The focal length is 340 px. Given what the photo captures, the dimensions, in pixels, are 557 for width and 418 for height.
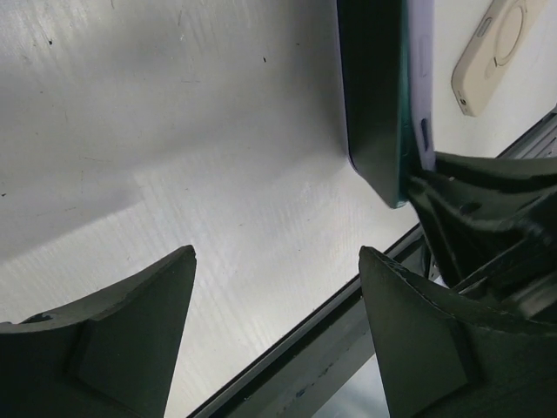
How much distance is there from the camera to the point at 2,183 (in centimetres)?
12.9

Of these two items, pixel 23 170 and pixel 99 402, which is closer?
pixel 99 402

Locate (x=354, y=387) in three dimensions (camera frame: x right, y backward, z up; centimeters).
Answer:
(9.9, -45.5, -23.3)

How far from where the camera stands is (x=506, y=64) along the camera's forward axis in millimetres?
339

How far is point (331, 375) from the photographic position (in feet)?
1.270

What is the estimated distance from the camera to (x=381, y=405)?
1.878ft

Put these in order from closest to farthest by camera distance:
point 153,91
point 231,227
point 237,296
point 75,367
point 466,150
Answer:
point 75,367 < point 153,91 < point 231,227 < point 237,296 < point 466,150

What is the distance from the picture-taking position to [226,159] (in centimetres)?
18.9

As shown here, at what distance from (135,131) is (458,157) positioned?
162 mm

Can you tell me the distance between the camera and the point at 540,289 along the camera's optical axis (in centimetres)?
10.4

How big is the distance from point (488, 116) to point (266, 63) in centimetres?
32.6

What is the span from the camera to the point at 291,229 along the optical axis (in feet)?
0.813

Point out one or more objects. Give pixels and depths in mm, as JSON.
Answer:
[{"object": "phone", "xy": [374, 97], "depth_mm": 176}]

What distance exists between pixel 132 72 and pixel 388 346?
0.473ft

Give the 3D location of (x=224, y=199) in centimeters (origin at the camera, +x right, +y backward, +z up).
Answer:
(-3.2, -19.9, 0.8)

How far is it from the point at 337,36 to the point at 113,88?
132mm

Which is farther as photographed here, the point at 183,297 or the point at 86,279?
the point at 86,279

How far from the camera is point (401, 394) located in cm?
9.9
